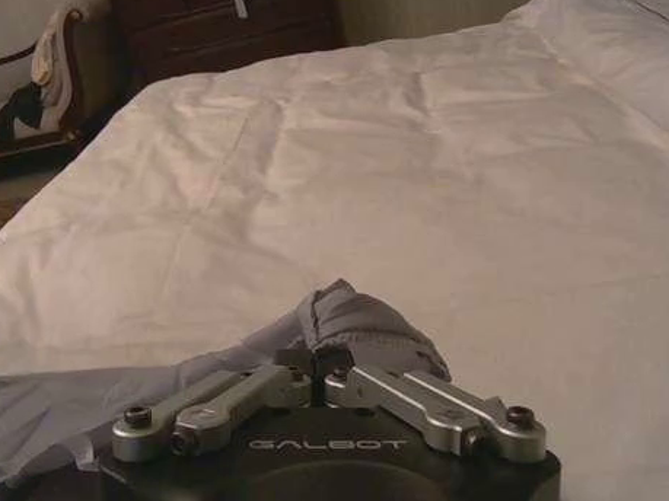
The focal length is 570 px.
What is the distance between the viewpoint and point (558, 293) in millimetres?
543

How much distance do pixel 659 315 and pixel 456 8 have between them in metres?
3.307

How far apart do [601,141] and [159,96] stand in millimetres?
1170

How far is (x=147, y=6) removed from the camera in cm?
291.1

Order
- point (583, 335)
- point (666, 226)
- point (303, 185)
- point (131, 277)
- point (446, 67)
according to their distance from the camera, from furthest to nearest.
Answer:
point (446, 67), point (303, 185), point (131, 277), point (666, 226), point (583, 335)

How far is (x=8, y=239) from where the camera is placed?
0.870 m

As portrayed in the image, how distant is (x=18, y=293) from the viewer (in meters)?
0.729

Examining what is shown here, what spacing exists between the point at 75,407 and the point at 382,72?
1119 millimetres

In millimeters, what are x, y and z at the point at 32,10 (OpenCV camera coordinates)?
(-1914, -1526, 3386)

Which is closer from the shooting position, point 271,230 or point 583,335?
point 583,335

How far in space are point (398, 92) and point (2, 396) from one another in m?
0.949

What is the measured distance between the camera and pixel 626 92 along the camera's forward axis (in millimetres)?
876

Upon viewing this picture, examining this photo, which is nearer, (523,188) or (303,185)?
(523,188)

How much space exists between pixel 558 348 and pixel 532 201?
0.241m

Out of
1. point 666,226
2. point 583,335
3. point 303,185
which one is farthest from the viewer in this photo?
point 303,185

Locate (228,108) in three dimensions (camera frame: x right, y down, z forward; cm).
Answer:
(-25.0, -33.4, 131.0)

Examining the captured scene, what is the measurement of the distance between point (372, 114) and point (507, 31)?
63.1cm

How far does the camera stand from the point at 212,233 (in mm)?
759

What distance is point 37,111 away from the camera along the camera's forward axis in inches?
117.41

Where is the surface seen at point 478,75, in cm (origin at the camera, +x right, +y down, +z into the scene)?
(28.7, -35.2, 115.6)

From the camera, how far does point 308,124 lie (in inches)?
43.24

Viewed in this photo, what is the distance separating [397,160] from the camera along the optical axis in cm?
86.4

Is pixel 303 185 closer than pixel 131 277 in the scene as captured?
No
